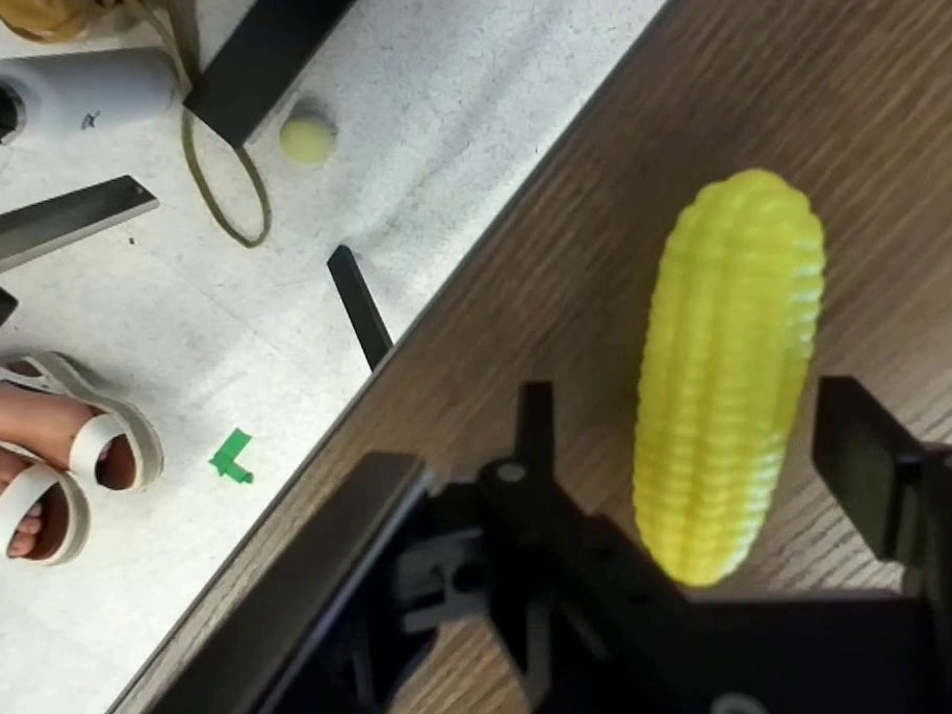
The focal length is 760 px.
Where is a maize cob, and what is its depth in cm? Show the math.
Position in the image: (736, 301)
Opposite edges: (642, 362), (801, 391)
Size in the image = sqrt((801 - 642)^2 + (391 - 362)^2) = 162 px
True size ≈ 3.2 cm
Distance from the camera = focal length * true size / size in the image = 760 * 3.2 / 162 = 15.0 cm
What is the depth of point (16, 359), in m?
1.001
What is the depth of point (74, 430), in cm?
93.3
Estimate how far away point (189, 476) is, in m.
1.071
